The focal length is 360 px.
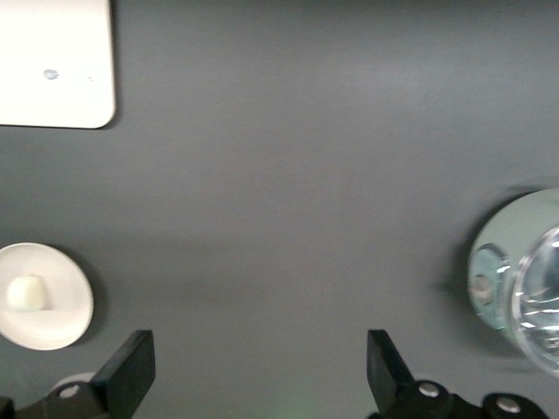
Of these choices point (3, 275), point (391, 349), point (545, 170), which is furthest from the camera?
point (3, 275)

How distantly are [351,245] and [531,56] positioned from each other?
14.88 inches

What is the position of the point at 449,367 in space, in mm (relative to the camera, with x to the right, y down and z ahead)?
(298, 277, 629)

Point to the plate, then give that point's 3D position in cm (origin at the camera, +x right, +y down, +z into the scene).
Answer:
[59,322], at (-39.4, 20.3, 64.1)

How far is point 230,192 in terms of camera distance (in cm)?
58.6

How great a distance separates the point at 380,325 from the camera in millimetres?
620

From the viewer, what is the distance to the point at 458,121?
1.794ft

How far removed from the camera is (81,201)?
60.3 centimetres

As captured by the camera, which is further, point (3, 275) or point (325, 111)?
point (3, 275)

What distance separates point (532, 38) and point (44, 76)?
730 millimetres

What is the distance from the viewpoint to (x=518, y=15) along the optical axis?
0.51 meters

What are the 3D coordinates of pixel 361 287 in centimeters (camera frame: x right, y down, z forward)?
(13.7, 13.2, 60.8)

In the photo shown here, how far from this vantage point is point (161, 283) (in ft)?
2.05

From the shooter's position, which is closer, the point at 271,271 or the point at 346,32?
the point at 346,32

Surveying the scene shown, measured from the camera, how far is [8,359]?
67.1 cm

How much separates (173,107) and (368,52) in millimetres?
306

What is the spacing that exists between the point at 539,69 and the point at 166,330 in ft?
2.37

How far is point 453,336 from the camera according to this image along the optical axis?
2.024 feet
